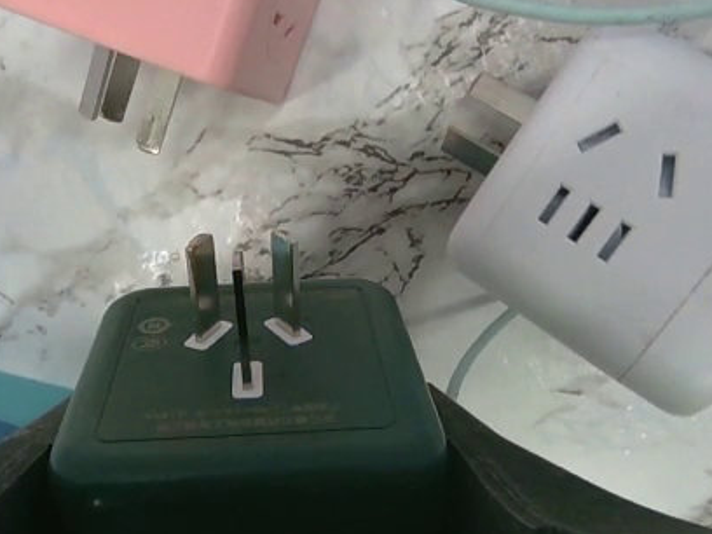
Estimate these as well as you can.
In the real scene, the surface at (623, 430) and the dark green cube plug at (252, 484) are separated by 6 inches, point to point.
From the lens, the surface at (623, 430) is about 8 inches away.
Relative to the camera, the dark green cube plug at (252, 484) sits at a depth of 4 inches.
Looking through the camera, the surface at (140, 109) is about 8 inches away.
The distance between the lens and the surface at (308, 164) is 8 inches.
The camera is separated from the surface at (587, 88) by 5 inches.
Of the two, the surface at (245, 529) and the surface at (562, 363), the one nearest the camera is the surface at (245, 529).
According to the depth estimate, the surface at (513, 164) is 5 inches from the camera.
